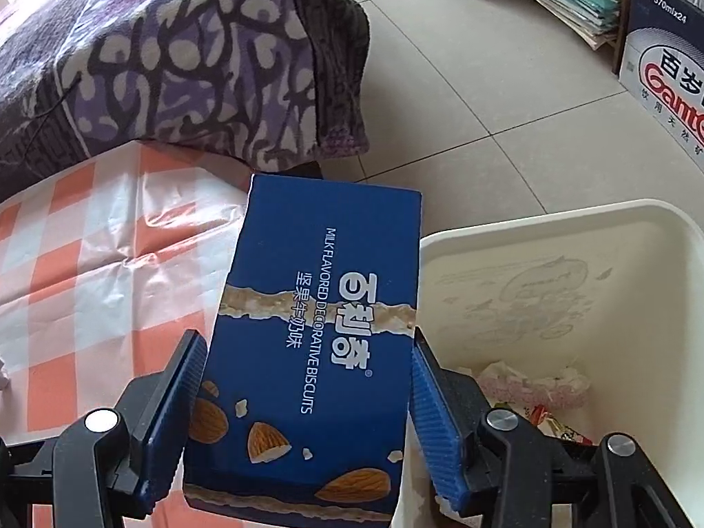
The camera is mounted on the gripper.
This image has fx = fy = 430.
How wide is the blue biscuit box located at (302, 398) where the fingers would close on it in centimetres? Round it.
5
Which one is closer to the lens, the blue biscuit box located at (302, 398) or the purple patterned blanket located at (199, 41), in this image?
blue biscuit box
